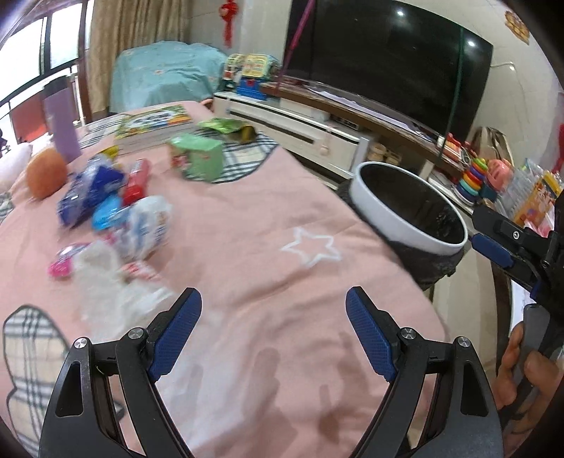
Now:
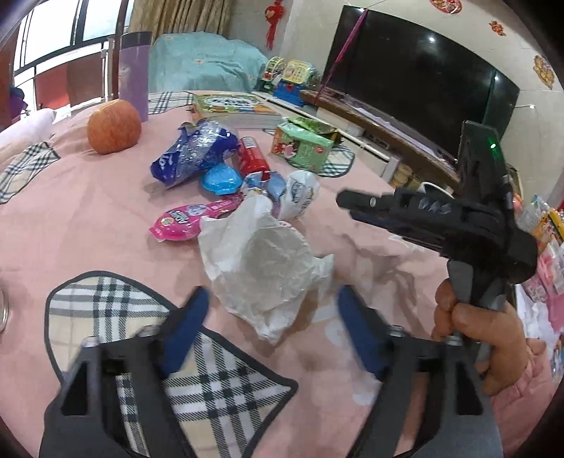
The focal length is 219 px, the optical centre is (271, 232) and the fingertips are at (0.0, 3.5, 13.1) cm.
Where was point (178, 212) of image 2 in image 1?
[63, 254]
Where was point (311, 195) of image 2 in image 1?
[163, 220]
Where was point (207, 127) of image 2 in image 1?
[89, 167]
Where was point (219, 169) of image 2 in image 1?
[107, 202]
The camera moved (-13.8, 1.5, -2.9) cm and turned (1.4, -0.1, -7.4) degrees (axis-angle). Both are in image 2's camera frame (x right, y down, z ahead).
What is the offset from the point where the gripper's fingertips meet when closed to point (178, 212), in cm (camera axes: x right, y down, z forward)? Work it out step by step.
In image 1: (63, 254)
Lens distortion: too large to triangulate
Estimated depth ≈ 17.7 cm
Right of the camera ≈ -8.1 cm
Down from the camera ≈ -1.8 cm
From the fingertips = (right, down, depth) - fingertips = (-8.1, -1.8, 17.7) - (0.0, 3.5, 13.1) = (-8.1, -5.3, 4.6) cm
If I closed now, would that point be between the fingertips? no
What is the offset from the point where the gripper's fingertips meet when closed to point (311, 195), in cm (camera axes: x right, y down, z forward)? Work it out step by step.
In image 1: (163, 220)
Lens distortion: too large to triangulate
Estimated depth ≈ 19.9 cm
Right of the camera ≈ 3.7 cm
Down from the camera ≈ -3.5 cm
From the fingertips = (right, down, depth) - fingertips = (3.7, -3.5, 19.9) - (0.0, 3.5, 13.1) = (3.7, -7.0, 6.8) cm
If I closed now, would that point be between the fingertips? no
